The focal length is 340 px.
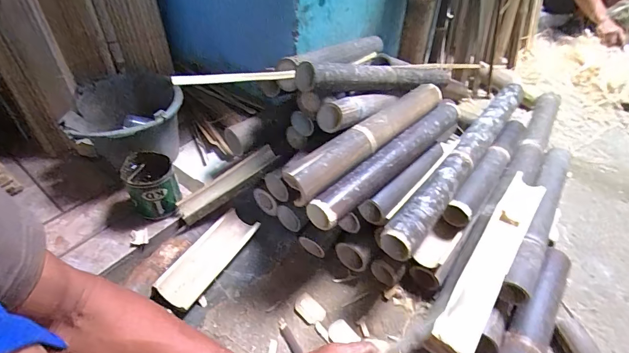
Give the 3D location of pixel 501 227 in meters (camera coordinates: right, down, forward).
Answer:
(0.372, 0.101, 0.665)

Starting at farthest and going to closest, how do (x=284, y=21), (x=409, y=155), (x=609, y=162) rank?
1. (x=609, y=162)
2. (x=284, y=21)
3. (x=409, y=155)

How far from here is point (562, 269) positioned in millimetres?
674

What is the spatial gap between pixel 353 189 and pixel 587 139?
3.222ft

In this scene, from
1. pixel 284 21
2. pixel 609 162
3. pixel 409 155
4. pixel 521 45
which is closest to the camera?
pixel 409 155

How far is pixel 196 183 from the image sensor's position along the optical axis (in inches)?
32.72

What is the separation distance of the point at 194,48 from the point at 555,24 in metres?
1.860

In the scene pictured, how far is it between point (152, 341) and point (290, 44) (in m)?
0.767

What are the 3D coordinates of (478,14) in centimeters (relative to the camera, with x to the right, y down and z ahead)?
(61.8, -61.3, 126.6)

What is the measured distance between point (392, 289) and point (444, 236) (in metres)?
0.163

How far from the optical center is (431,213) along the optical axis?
24.07 inches

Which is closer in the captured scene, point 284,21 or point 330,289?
point 330,289

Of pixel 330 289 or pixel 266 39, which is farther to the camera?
pixel 266 39

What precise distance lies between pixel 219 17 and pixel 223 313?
27.34 inches

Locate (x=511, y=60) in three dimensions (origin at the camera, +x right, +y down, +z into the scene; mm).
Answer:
(874, -515, 1485)

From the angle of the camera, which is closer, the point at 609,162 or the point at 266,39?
the point at 266,39

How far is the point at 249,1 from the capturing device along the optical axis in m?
0.746

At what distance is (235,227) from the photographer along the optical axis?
78.6 centimetres

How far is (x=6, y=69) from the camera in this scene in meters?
0.731

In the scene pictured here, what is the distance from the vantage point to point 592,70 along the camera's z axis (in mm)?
1342

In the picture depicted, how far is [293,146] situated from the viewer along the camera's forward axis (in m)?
0.837

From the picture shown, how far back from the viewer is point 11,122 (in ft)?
2.647

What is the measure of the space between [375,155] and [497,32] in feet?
3.615
